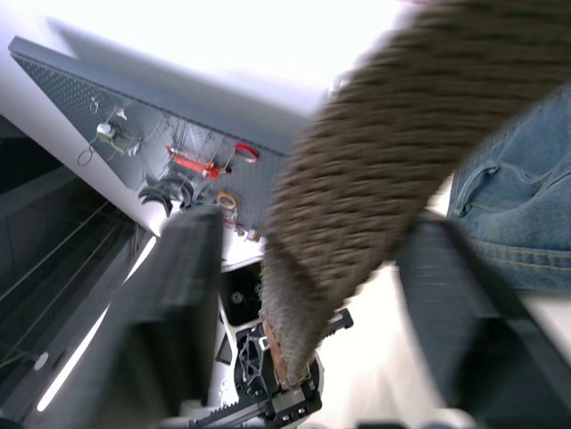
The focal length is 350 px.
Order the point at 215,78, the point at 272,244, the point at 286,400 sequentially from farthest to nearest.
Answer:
the point at 215,78 > the point at 286,400 > the point at 272,244

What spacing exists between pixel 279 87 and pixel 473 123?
0.951m

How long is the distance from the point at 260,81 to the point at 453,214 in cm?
71.9

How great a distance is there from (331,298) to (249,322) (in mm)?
163

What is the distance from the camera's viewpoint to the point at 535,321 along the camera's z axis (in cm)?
6.3

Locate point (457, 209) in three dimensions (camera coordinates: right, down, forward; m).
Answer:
(0.196, 0.000, 0.391)

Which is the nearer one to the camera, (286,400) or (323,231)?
(323,231)

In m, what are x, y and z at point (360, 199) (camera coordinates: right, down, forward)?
(0.016, -0.002, 0.073)

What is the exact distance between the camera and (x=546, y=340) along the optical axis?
61mm

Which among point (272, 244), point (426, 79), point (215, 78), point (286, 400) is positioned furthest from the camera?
point (215, 78)

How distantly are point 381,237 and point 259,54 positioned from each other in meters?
0.922

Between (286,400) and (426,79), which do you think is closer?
(426,79)

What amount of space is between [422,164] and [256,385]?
0.181 meters

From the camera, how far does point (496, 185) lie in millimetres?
327

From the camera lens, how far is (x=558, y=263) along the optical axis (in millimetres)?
215

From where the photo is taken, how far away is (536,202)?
25.4 cm

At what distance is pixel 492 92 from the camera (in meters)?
0.063

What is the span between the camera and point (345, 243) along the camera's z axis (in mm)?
77

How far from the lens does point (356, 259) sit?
0.078 m

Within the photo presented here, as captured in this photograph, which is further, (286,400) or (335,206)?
(286,400)

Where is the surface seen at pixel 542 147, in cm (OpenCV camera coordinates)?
(20.2, -4.7, 26.9)

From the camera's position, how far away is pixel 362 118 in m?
0.068
